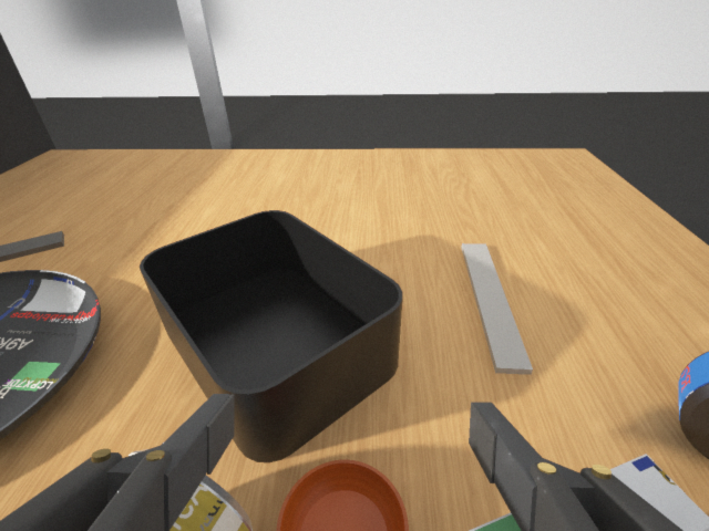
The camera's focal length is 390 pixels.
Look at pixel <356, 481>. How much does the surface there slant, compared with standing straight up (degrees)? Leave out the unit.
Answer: 38
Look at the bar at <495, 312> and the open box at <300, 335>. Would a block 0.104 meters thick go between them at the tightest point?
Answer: No
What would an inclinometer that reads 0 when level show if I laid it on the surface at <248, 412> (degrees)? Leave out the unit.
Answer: 90
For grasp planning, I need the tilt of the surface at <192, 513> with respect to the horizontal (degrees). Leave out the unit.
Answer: 36
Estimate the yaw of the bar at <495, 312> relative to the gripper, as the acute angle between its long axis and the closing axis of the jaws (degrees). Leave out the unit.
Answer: 87
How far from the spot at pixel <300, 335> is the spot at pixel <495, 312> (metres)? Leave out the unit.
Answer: 0.172
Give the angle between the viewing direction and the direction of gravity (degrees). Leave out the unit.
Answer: 54
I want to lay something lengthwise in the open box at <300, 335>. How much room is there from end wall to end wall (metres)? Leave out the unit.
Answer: 0.178
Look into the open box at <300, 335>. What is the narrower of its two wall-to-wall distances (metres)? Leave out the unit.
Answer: 0.130
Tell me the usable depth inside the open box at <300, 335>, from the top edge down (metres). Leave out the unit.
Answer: 0.067
